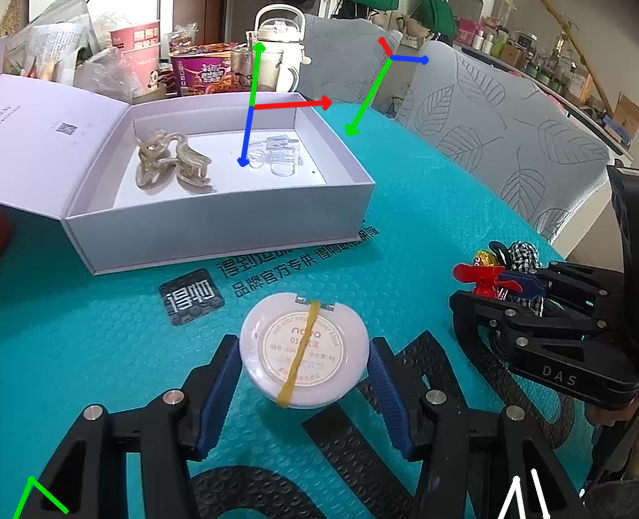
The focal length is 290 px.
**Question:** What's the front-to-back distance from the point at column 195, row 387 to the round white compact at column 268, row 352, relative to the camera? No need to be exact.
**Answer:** ~3cm

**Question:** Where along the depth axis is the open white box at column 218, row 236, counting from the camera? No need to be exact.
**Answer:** ~18cm

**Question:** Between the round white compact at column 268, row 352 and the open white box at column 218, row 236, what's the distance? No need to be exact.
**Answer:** ~10cm

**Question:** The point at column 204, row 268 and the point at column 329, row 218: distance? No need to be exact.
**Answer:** ~9cm

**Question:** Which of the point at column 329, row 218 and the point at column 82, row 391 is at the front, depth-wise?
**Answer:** the point at column 82, row 391

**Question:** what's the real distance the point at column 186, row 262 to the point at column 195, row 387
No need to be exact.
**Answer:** ~13cm

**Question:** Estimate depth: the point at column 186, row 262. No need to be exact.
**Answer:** ~18cm

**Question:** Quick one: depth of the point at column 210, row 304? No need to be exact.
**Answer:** ~17cm

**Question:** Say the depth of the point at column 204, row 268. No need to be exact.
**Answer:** ~19cm

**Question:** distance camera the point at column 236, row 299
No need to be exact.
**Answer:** ~17cm

